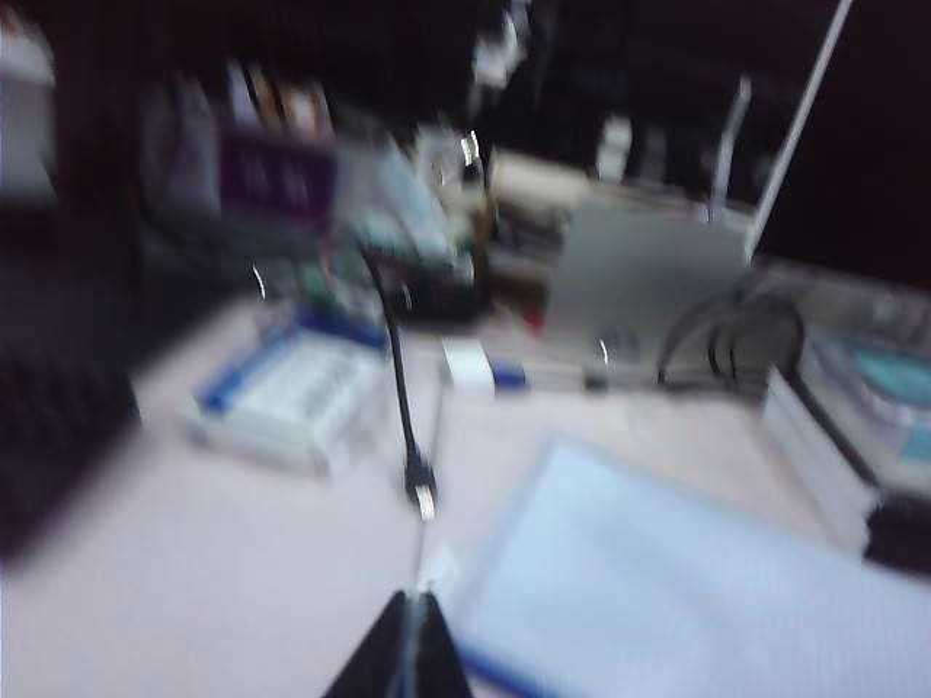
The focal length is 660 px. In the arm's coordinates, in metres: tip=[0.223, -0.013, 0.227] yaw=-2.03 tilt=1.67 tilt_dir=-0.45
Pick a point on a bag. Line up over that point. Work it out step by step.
Bag: pixel (685, 598)
Where the gripper would land: below the image
Error right in the image ≈ 0.178 m
Error up in the image ≈ 0.251 m
Image right, in the arm's axes = (cos(yaw), sin(yaw)) = (cos(-2.03), sin(-2.03)) = (-0.443, -0.896)
Image up, in the arm's axes = (-sin(yaw), cos(yaw)) = (0.896, -0.443)
Move = error right × image right + error up × image up = 0.178 × (-0.443, -0.896) + 0.251 × (0.896, -0.443) = (0.146, -0.271) m
Target = tip + move = (0.223, -0.013) + (0.146, -0.271) = (0.369, -0.284) m
Length of the move = √(0.146² + (-0.271)²) = 0.308 m
Already lined up (within 0.02 m)? 0.308 ≥ 0.02, so no
